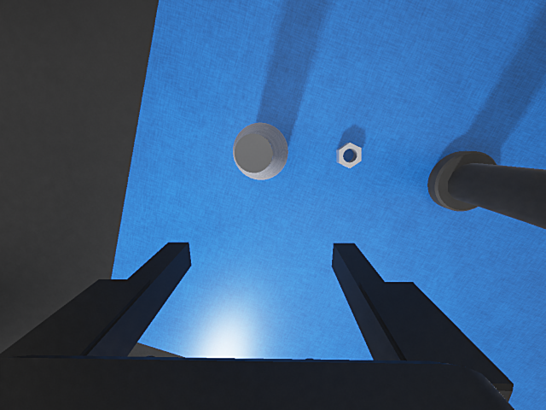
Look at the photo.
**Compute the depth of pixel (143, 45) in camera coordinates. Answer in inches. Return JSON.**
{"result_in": 44.3}

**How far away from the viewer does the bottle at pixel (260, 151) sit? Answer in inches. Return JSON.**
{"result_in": 6.8}

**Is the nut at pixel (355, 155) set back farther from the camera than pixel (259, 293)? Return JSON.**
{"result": false}

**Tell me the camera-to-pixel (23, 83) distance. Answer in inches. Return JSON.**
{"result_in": 47.2}

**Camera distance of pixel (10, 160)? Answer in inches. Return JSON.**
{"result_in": 51.7}

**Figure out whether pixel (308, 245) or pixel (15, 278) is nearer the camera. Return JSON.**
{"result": "pixel (308, 245)"}

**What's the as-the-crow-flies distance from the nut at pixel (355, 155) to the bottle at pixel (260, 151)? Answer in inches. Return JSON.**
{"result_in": 8.3}

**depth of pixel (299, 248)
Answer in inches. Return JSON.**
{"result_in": 15.1}

